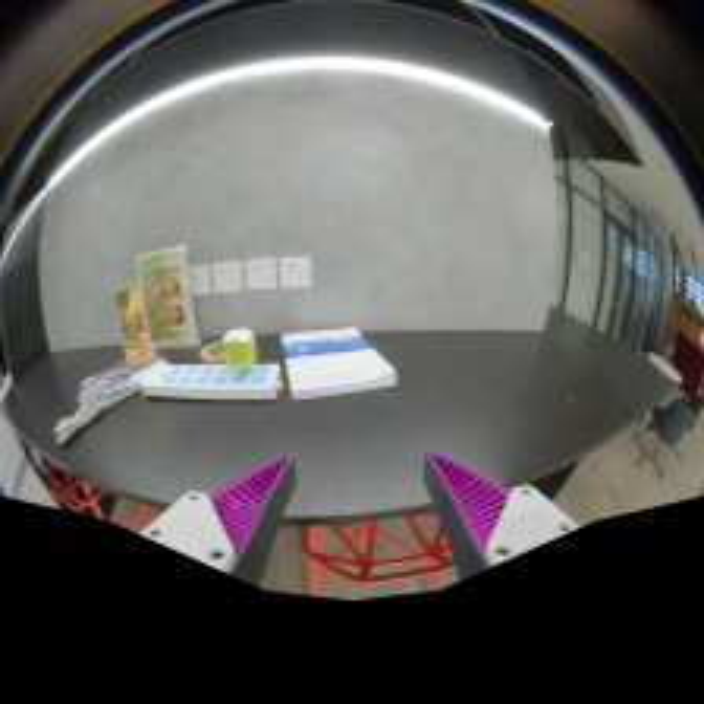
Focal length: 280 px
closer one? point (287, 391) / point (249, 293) point (287, 391)
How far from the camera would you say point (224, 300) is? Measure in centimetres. 76.0 cm
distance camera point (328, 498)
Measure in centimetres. 31.6 cm
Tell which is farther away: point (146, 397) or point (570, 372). point (570, 372)
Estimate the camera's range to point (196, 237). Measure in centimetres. 67.0 cm
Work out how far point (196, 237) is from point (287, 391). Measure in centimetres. 54.9 cm
